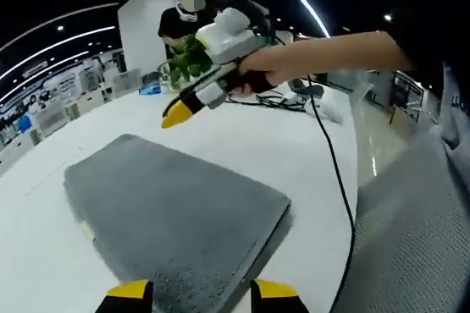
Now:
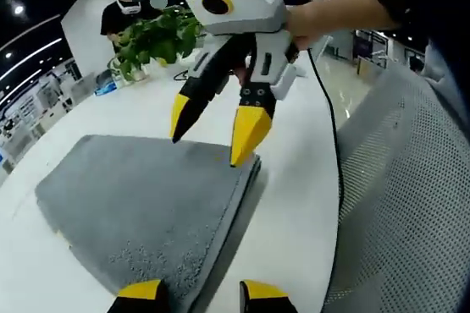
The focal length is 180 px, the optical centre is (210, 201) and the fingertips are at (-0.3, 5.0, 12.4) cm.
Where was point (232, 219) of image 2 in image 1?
[257, 254]
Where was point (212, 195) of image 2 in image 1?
[243, 227]
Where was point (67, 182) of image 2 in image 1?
[99, 174]
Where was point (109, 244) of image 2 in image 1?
[135, 247]
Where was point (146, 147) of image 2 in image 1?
[188, 166]
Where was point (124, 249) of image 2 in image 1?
[150, 255]
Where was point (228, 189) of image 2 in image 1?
[259, 226]
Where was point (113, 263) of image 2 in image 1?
[138, 267]
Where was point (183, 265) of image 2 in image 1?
[209, 283]
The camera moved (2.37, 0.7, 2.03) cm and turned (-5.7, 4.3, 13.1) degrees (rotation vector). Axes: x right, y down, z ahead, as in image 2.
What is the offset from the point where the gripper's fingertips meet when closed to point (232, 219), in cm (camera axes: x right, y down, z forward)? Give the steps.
Match in image 1: (257, 254)
Lens distortion: too large to triangulate
Depth ≈ 14.4 cm
Right of the camera = (x - centre x) · depth / focal length = (232 - 210) · 14.4 / 180 = 1.8 cm
Down from the camera = (y - centre y) · depth / focal length = (219 - 201) · 14.4 / 180 = 1.4 cm
Offset = (right, down, depth) - fingertips = (1.8, 1.4, 14.4) - (-0.3, 5.0, 12.4) = (2.1, -3.6, 2.0) cm
Is that point where the fingertips would close? no
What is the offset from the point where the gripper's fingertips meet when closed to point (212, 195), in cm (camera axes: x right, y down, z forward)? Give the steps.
Match in image 1: (243, 227)
Lens distortion: too large to triangulate
Depth ≈ 15.8 cm
Right of the camera = (x - centre x) · depth / focal length = (212 - 210) · 15.8 / 180 = 0.2 cm
Down from the camera = (y - centre y) · depth / focal length = (195 - 201) · 15.8 / 180 = -0.5 cm
Offset = (right, down, depth) - fingertips = (0.2, -0.5, 15.8) - (-0.3, 5.0, 12.4) = (0.5, -5.5, 3.4) cm
Is that point where the fingertips would close? no
